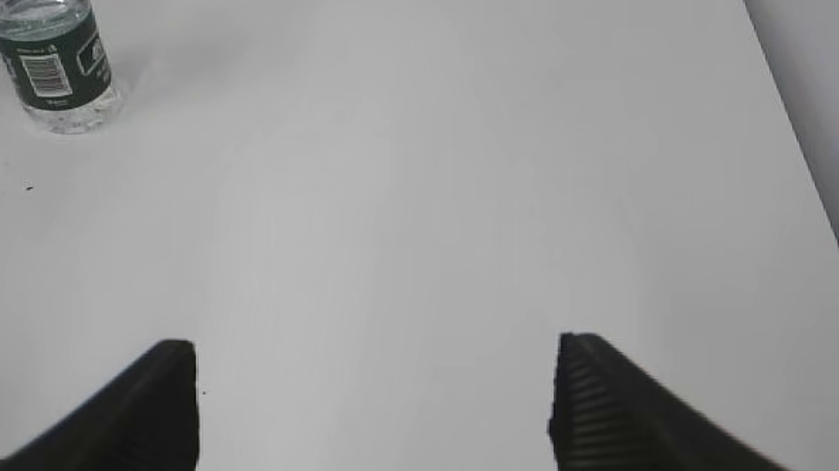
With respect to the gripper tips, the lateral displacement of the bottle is 18.2 cm left.
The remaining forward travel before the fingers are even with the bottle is 30.5 cm.
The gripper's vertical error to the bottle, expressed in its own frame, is 3.4 cm up.
